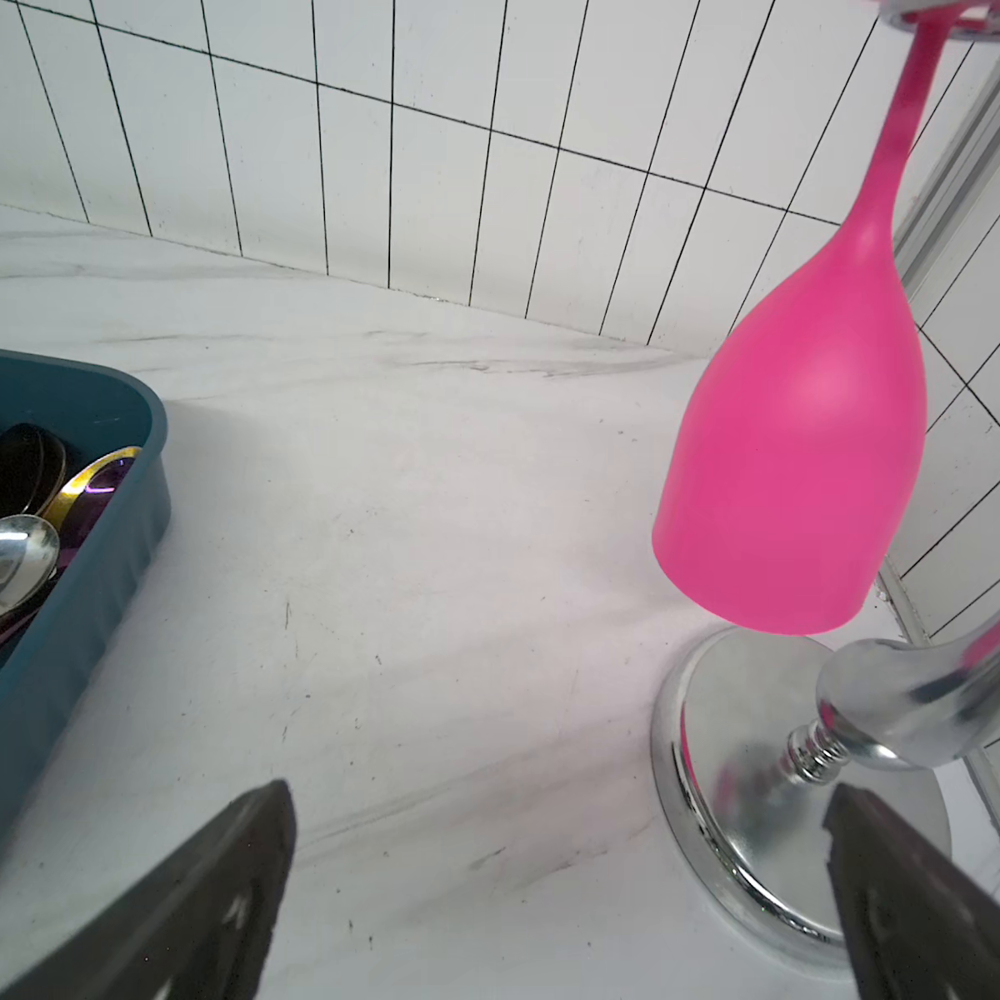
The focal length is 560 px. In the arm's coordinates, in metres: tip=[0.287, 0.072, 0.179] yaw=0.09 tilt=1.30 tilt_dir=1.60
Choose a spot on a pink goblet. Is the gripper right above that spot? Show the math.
Pink goblet: pixel (793, 469)
Going straight down, the gripper lands at: (463, 997)
Error right in the image ≈ 0.071 m
Error up in the image ≈ 0.097 m
Image right, in the arm's axes = (cos(yaw), sin(yaw)) = (cos(0.09), sin(0.09)) = (0.996, 0.090)
Image up, in the arm's axes = (-sin(yaw), cos(yaw)) = (-0.090, 0.996)
Move = error right · image right + error up · image up = 0.071 · (0.996, 0.090) + 0.097 · (-0.090, 0.996) = (0.062, 0.103) m
Goal = tip + move = (0.287, 0.072) + (0.062, 0.103) = (0.349, 0.175) m
Length of the move = √(0.062² + 0.103²) = 0.120 m
Lined up (within 0.02 m)? 0.120 ≥ 0.02, so no
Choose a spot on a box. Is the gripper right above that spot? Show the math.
Box: pixel (67, 607)
Going straight down, the gripper lands at: (463, 997)
Error right in the image ≈ -0.163 m
Error up in the image ≈ 0.088 m
Image right, in the arm's axes = (cos(yaw), sin(yaw)) = (cos(0.09), sin(0.09)) = (0.996, 0.090)
Image up, in the arm's axes = (-sin(yaw), cos(yaw)) = (-0.090, 0.996)
Move = error right · image right + error up · image up = -0.163 · (0.996, 0.090) + 0.088 · (-0.090, 0.996) = (-0.170, 0.073) m
Goal = tip + move = (0.287, 0.072) + (-0.170, 0.073) = (0.117, 0.145) m
Length of the move = √((-0.170)² + 0.073²) = 0.185 m
Lined up (within 0.02 m)? 0.185 ≥ 0.02, so no
